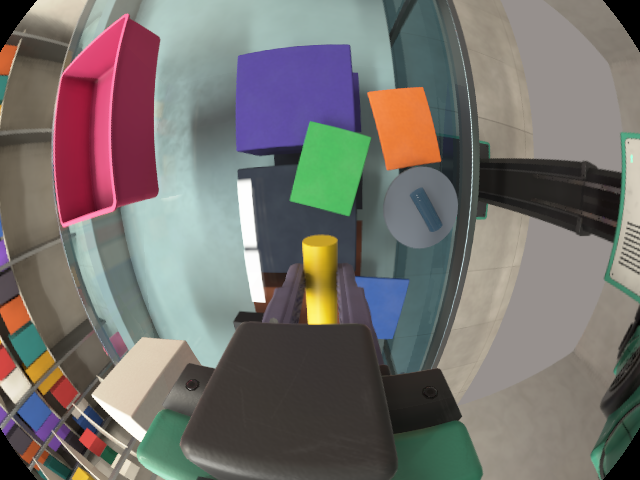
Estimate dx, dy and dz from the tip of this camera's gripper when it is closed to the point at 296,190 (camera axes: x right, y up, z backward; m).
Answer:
(-0.035, 0.096, -0.147)

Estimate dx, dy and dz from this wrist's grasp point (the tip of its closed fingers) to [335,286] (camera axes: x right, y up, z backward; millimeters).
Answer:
(10, -8, 10)

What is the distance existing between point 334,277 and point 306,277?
19 mm

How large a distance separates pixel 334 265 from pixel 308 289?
0.026 metres

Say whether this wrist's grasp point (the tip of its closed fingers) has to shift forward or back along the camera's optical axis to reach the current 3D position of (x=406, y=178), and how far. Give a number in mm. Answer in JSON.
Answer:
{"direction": "forward", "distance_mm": 117}

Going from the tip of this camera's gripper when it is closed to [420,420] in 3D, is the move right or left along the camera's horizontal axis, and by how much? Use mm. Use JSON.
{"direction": "right", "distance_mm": 23}

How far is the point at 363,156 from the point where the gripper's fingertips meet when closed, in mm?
201

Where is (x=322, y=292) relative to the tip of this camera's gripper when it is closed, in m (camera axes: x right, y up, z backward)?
(0.001, -0.011, 0.014)

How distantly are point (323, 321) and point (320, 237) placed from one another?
63mm

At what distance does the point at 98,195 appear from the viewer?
1.053ft

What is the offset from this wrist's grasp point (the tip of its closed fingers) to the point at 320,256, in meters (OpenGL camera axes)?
(-0.001, 0.015, 0.024)

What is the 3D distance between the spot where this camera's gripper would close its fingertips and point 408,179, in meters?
0.200

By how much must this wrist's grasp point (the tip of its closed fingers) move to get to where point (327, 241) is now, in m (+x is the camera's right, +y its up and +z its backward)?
(0.004, 0.024, 0.017)

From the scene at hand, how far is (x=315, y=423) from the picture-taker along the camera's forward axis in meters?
0.024

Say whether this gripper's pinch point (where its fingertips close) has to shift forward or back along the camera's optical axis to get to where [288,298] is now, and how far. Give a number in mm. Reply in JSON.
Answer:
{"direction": "back", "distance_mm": 50}

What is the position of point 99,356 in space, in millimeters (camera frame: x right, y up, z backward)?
(-2840, -1500, -1574)

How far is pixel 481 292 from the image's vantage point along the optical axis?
4.295 ft

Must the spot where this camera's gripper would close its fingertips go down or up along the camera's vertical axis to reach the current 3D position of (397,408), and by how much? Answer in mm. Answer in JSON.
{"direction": "down", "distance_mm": 17}

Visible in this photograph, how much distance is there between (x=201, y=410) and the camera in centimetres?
2.4

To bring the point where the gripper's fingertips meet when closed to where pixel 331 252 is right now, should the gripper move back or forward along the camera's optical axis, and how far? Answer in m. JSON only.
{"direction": "back", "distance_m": 0.022}
